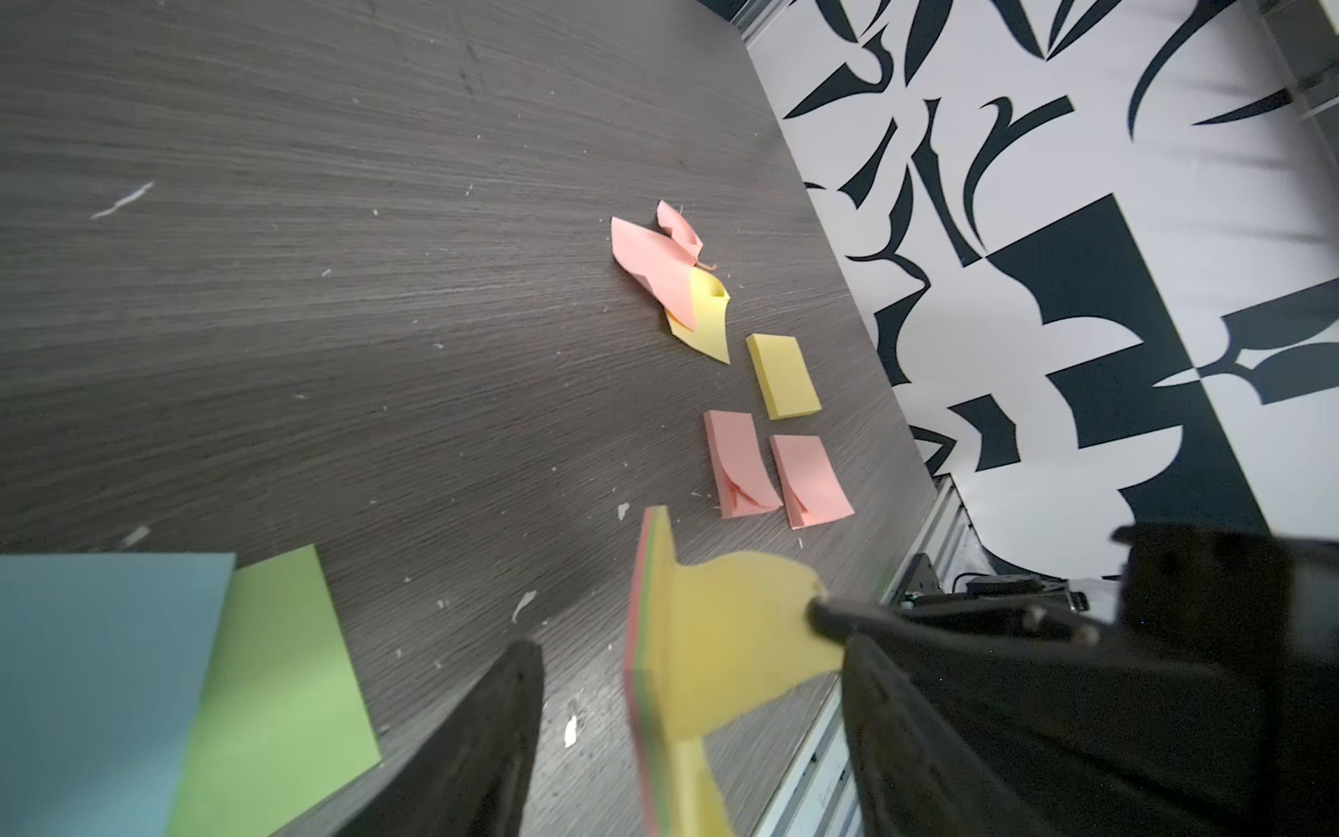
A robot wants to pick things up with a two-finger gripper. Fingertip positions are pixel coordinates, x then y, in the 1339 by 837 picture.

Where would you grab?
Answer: [[697, 467], [766, 462]]

